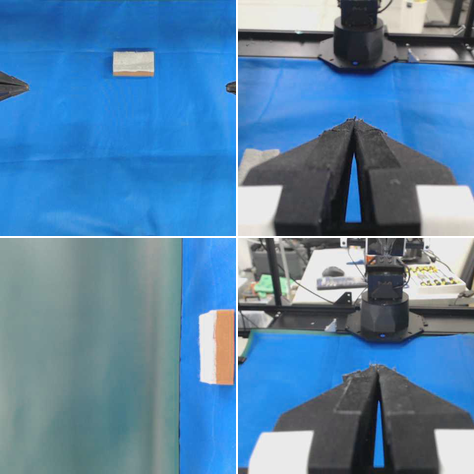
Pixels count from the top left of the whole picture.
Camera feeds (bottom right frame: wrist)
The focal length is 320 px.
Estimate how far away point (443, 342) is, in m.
0.792
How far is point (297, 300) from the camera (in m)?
1.060
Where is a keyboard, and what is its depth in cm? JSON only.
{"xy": [341, 283], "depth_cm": 118.7}
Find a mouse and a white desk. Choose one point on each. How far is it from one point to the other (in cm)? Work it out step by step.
Mouse: at (333, 271), depth ≈ 128.4 cm
White desk: at (321, 292), depth ≈ 113.0 cm
Gap in the image plane ≈ 12.1 cm
Depth gap = 128.4 - 113.0 = 15.4 cm
Total distance = √(gap in the image plane² + depth gap²) = √(12.1² + 15.4²) = 19.6 cm
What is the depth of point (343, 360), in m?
0.710
